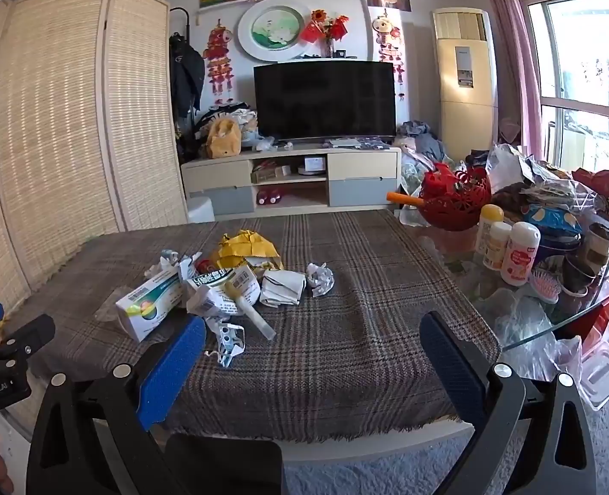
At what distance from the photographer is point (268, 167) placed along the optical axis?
1.704 meters

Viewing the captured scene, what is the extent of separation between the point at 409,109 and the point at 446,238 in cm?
176.7

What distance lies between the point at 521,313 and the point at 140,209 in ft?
4.095

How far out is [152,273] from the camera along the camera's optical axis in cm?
45.7

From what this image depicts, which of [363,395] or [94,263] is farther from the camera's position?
[94,263]

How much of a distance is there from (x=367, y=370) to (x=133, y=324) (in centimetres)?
29.9

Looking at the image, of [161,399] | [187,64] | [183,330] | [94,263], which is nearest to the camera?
[161,399]

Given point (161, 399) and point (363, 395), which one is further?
point (363, 395)

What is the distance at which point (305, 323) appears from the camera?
0.341 m

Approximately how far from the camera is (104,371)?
0.256 metres

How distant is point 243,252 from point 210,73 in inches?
82.72

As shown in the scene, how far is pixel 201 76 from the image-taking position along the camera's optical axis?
1.659m

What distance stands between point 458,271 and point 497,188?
0.293 meters

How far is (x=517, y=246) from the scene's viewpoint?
13.09 inches

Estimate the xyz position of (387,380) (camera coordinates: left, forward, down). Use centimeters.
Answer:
(-9.0, 25.1, 14.6)

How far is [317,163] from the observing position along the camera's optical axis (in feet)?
5.356

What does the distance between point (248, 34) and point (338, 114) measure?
104.5 centimetres

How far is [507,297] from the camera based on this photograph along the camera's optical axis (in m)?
0.365

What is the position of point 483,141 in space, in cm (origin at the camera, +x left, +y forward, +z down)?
(-125.6, 143.5, -74.6)

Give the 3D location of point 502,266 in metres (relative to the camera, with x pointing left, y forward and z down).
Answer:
(-0.357, 0.380, 0.036)

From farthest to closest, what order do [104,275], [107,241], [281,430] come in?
[107,241] > [104,275] > [281,430]

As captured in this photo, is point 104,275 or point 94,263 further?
point 94,263

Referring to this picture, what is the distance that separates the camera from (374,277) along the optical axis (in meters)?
0.425
